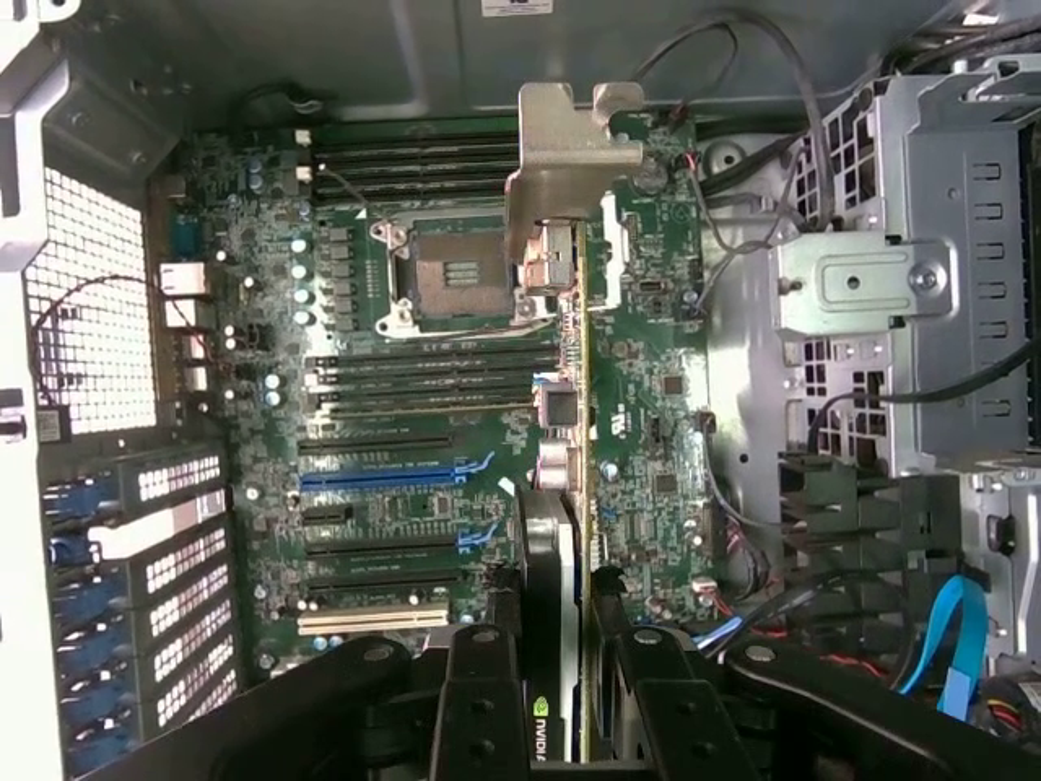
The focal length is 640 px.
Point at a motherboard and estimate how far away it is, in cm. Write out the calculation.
Position in the image: (413, 378)
Opposite edges: (216, 406), (704, 369)
Apparent span = √((704 - 216)² + (406 - 369)²) = 489 px
True span ≈ 28.7 cm
Distance from the camera = focal length · true span / apparent span = 640 · 28.7 / 489 = 37.6 cm
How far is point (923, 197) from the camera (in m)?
0.31
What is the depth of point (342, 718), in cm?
8.9
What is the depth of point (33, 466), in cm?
22.4
